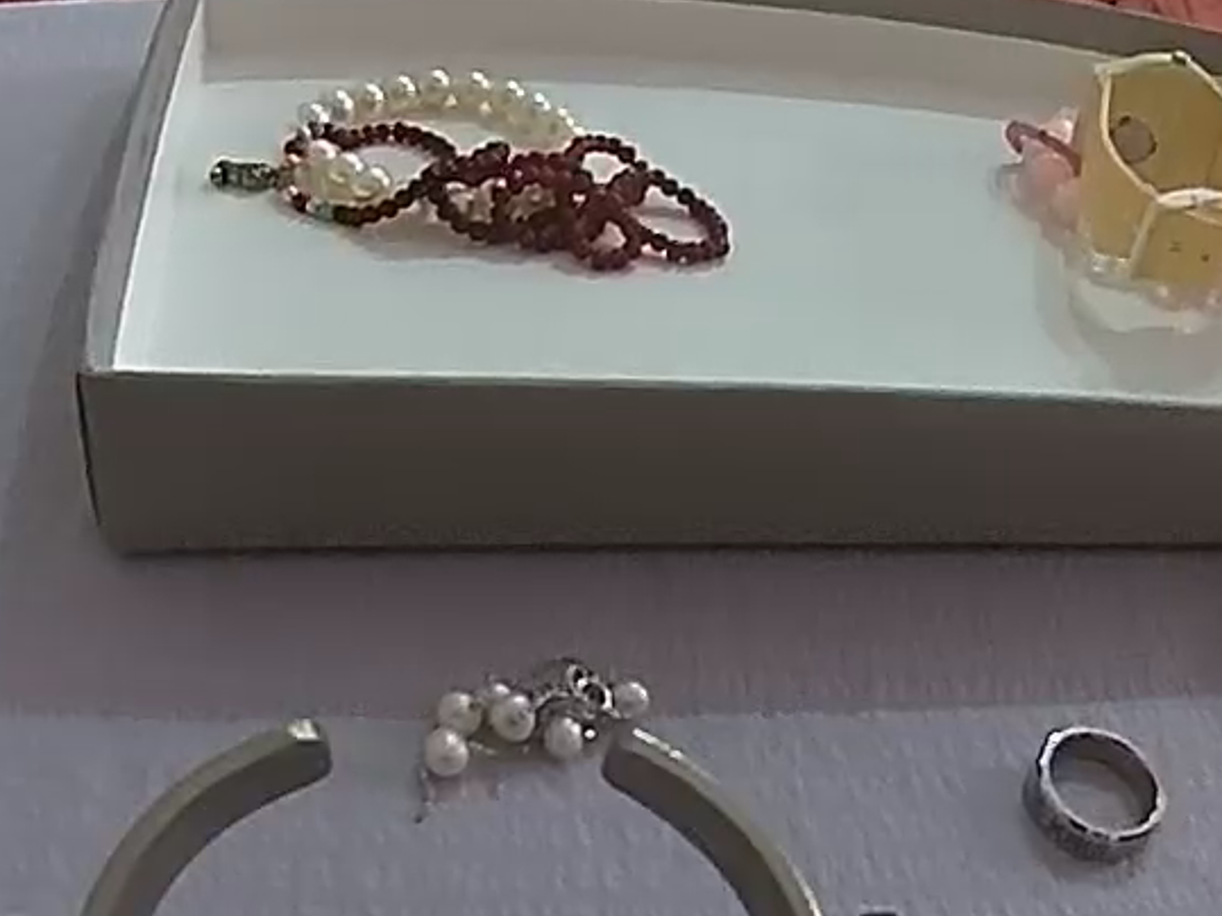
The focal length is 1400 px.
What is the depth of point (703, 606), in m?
0.22
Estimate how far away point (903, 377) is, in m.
0.26
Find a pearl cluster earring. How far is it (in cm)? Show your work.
Pixel: (567, 704)
Opposite edges: (422, 743), (649, 692)
Size in pixels = sqrt((649 - 422)**2 + (743 - 692)**2) = 233 px
Actual size ~ 3.4 cm
Distance from the camera = focal length * actual size / size in pixels = 1400 * 3.4 / 233 = 20.4 cm
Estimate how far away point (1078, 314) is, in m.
0.29
